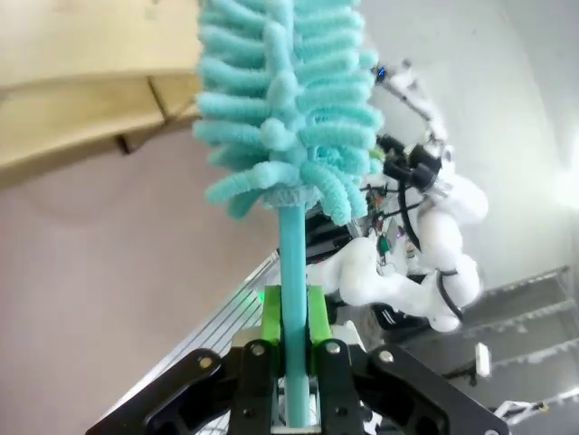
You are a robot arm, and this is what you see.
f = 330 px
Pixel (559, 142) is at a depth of 8.0 ft.
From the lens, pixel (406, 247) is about 8.7 ft away.
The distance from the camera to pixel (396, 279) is 3.3 ft.
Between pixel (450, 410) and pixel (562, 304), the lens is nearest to pixel (450, 410).
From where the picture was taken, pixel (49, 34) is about 0.7 ft away.
